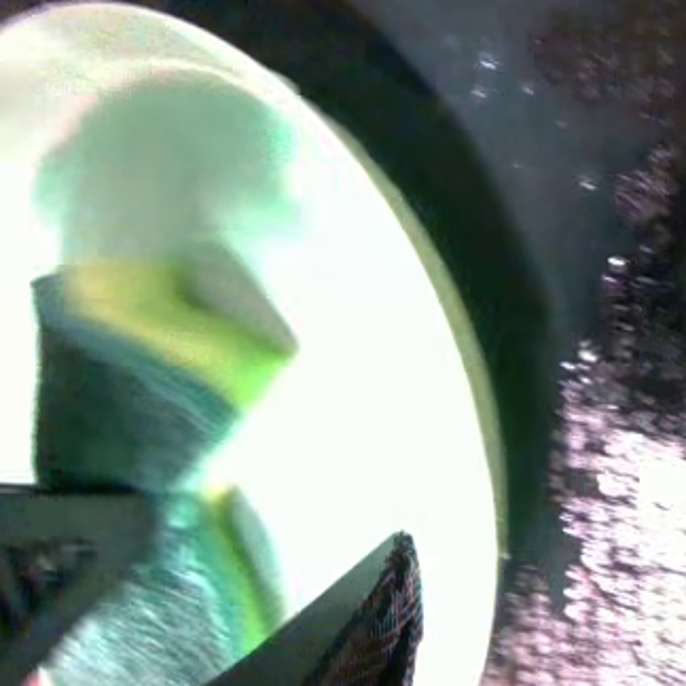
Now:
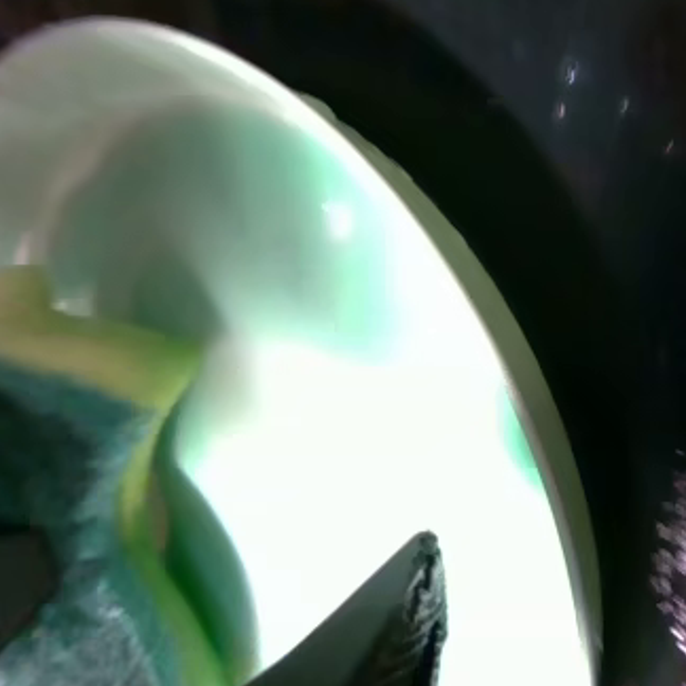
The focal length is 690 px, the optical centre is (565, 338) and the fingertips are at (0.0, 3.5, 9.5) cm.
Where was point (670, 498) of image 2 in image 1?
[559, 406]
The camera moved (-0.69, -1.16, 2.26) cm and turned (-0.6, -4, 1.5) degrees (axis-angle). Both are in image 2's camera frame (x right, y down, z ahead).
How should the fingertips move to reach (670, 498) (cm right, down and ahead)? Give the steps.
Match in image 1: (559, 406)
Lens distortion: small
Corrected for the turn = (559, 406) rotated by (0.6, 4, -1.5) degrees = (609, 398)
Parallax in y = 398 - 498 = -100 px
Pixels from centre = 398 - 338 = 60 px
Depth = (focal length · move down - pixels from centre · move ahead) / parallax = (690 · (-1.16) - 60 · 2.26) / (-100) = (-800.4 - 135.6) / (-100) = -936 / (-100) = 9.4 cm
Right of the camera = (x - centre x) · depth / focal length = (670 - 565) · 9.4 / 690 = 1.4 cm
Down from the camera = (y - centre y) · depth / focal length = (498 - 338) · 9.4 / 690 = 2.2 cm
Offset = (right, down, depth) - fingertips = (1.4, 2.2, 9.4) - (0.0, 3.5, 9.5) = (1.4, -1.3, -0.1) cm
Between the fingers? maybe
